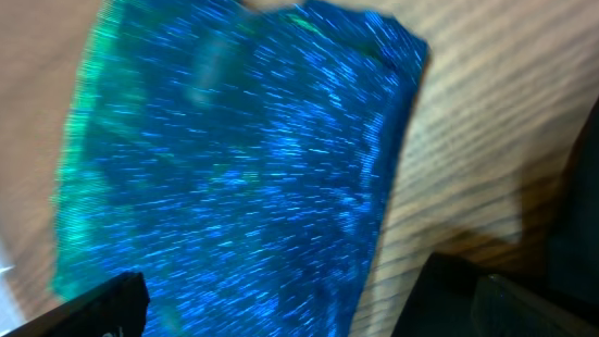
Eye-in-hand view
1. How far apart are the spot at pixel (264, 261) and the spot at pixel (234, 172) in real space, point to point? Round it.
6 cm
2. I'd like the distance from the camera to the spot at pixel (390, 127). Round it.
19 cm
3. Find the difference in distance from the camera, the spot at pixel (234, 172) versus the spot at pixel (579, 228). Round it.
6 cm
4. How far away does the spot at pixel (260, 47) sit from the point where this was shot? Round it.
21 cm
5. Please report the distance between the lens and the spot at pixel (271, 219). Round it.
22 cm
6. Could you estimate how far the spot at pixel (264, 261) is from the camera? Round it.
22 cm
